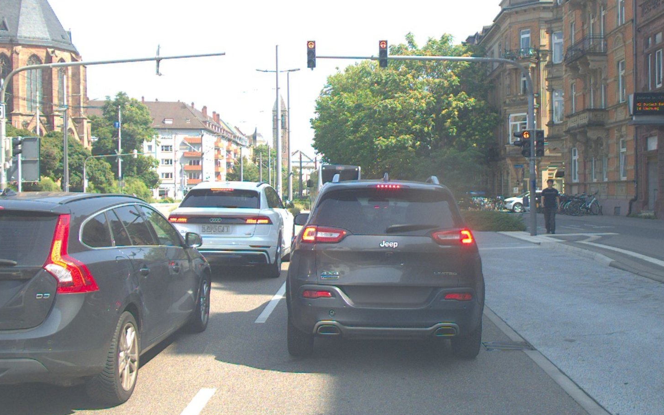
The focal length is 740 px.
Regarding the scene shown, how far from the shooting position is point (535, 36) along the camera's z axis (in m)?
60.2

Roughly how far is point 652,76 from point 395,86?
3514 centimetres

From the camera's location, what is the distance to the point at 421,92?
2529 inches

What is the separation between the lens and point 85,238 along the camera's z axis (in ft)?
16.7

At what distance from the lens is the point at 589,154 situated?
137 feet

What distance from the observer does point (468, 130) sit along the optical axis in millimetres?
62661

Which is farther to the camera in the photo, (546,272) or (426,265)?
(546,272)

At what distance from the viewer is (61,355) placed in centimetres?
476

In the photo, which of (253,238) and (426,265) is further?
(253,238)

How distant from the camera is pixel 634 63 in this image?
34603 millimetres

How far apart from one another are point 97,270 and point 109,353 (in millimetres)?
539

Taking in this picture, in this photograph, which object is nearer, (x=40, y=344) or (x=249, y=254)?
(x=40, y=344)

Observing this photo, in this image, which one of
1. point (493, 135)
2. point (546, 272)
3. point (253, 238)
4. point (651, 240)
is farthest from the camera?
point (493, 135)

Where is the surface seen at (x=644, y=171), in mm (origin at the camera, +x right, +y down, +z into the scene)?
(14609, -1608, 34000)

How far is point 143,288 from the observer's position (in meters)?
5.20

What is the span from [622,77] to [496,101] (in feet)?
106

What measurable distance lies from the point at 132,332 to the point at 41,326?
0.84m

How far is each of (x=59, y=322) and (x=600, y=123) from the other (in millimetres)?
37589

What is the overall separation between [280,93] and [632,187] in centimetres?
2098

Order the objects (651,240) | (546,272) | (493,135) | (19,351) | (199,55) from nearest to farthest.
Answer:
(19,351), (546,272), (651,240), (199,55), (493,135)

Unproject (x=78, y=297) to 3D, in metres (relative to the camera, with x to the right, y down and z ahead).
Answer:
(-1.61, 0.54, 4.80)

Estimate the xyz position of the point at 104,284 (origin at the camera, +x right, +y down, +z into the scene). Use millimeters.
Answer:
(-1504, 483, 4990)

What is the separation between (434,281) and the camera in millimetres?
6291
